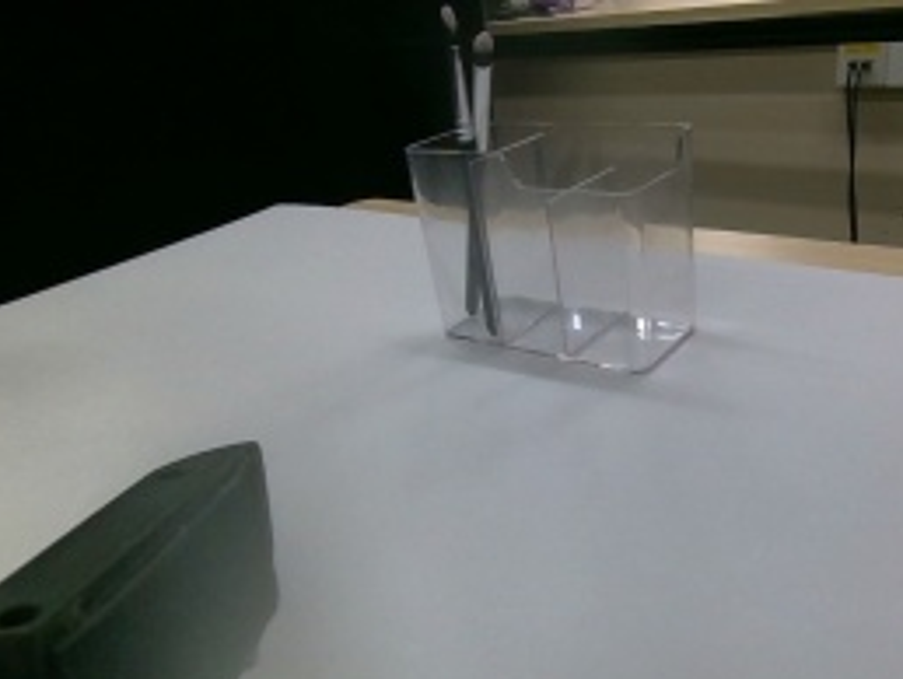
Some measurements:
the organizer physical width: 5 in.
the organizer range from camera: 13 in.
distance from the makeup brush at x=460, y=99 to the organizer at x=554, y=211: 3 in.
